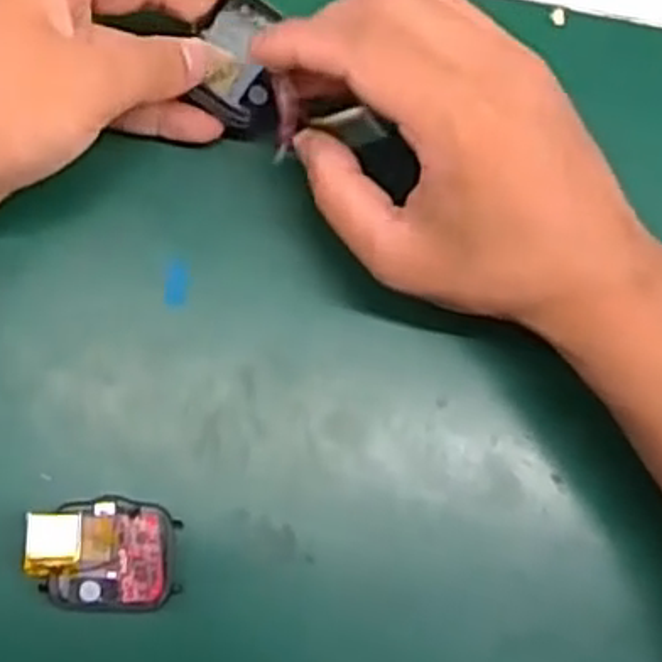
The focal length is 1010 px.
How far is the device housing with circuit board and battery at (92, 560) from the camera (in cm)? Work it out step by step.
Endpoints: (22, 553), (172, 553)
Actual span: about 5.3 cm
Span in pixels = 172 - 22 = 150 px
Depth = focal length * actual span / span in pixels = 1010 * 5.3 / 150 = 35.7 cm
